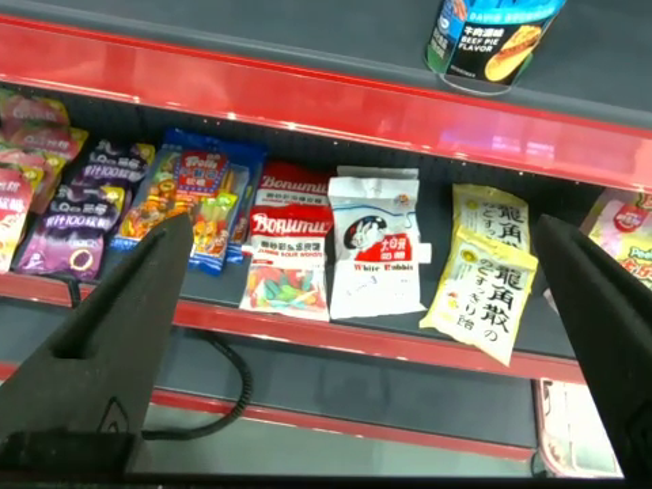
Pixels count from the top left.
- camera-to-point 86,156 distance: 73.2 cm
- nearer the camera, point 567,150 or point 197,405: Point 567,150
- depth reading for point 231,314: 62.5 cm
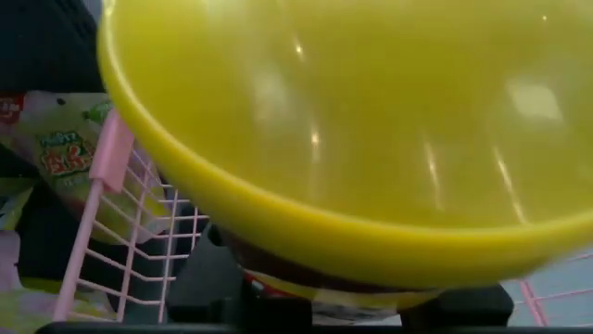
- camera-to-point 37,261 distance: 39.9 cm
- nearer the camera, point 99,166 or point 66,189: Point 99,166
- depth reading for point 85,47: 28.2 cm
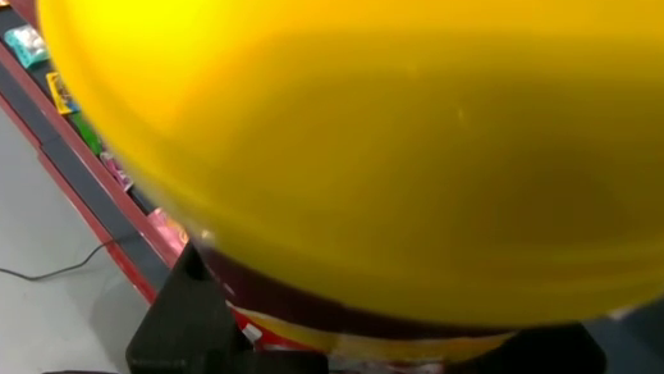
- camera-to-point 17,27 distance: 95.3 cm
- nearer the camera, point 91,226 or point 26,42: Point 26,42
- depth reading for point 21,117: 133.1 cm
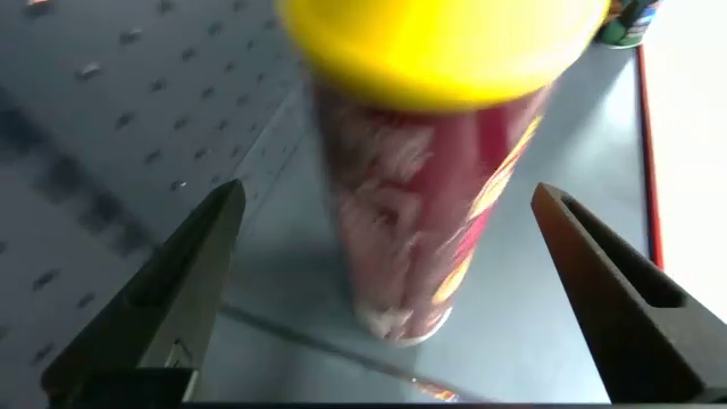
- camera-to-point 25,378 distance: 16.0 cm
- nearer the camera, point 652,73 or point 93,357: Point 93,357
- depth reading for point 248,328: 25.2 cm
